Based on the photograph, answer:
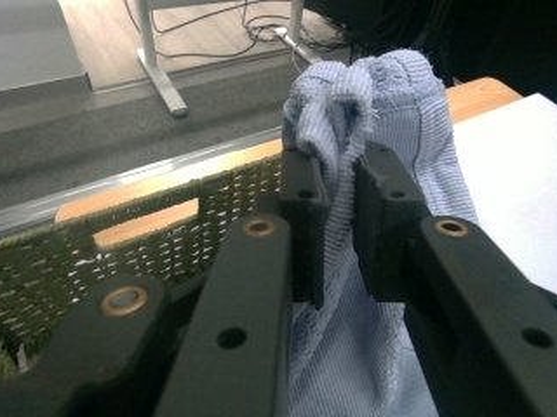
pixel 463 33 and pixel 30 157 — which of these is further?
pixel 463 33

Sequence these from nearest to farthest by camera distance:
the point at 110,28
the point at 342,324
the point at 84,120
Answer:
the point at 342,324, the point at 84,120, the point at 110,28

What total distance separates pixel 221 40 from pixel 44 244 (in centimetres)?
195.3

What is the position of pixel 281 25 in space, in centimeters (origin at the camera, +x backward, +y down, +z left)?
(-213.4, -103.8, -1.9)

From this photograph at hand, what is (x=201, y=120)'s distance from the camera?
155.2cm

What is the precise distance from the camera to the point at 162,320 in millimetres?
63

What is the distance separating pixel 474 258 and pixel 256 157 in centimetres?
45.7

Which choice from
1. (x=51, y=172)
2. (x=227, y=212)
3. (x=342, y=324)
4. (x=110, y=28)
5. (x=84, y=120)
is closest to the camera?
(x=342, y=324)

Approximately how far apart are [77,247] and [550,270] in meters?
0.476

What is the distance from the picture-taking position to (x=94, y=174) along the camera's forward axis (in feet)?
4.318

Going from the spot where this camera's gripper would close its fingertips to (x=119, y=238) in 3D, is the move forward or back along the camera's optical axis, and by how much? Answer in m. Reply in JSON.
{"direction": "forward", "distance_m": 0.301}

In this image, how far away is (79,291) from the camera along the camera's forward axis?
31.1cm

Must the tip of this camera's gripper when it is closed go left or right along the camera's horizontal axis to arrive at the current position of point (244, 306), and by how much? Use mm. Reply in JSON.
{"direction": "left", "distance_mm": 18}

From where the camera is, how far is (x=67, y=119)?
1.478m

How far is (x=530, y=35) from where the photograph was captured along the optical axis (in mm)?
1270

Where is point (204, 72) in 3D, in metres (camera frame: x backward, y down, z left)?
(-1.782, -0.634, 0.339)

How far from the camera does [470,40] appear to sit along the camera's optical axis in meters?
1.486

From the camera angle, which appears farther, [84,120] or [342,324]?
[84,120]

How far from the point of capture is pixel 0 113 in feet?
4.783

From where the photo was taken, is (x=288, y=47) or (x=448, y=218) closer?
(x=448, y=218)

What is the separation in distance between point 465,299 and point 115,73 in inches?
74.56

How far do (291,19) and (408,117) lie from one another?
205.4 cm

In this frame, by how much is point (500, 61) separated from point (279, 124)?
906 mm

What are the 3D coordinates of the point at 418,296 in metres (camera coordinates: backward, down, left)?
(-0.081, 0.019, -0.031)

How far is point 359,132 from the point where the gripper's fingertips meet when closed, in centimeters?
2.0

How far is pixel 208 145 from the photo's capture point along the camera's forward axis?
146.5 cm

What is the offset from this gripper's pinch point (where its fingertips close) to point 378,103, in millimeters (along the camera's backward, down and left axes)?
(-11, -29, -19)
